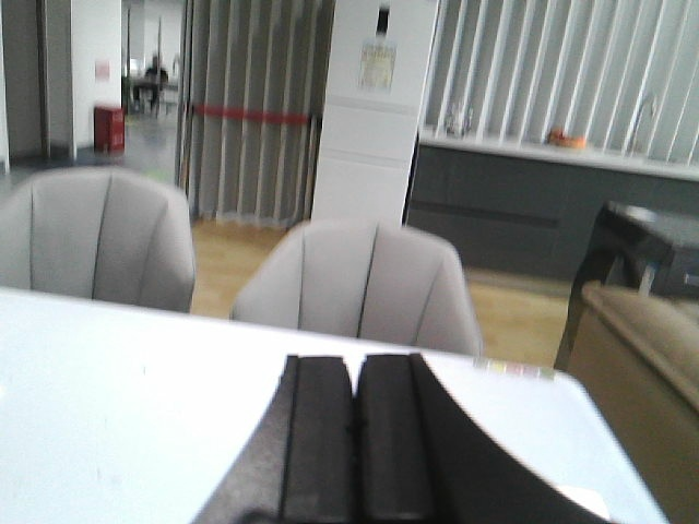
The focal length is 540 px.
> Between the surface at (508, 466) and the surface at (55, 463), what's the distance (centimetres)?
64.5 centimeters
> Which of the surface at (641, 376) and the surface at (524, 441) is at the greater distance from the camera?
the surface at (641, 376)
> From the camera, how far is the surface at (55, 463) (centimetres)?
58.7 centimeters
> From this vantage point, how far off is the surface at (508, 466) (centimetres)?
7.5 centimeters
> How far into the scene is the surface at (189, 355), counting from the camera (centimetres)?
83.2 centimeters
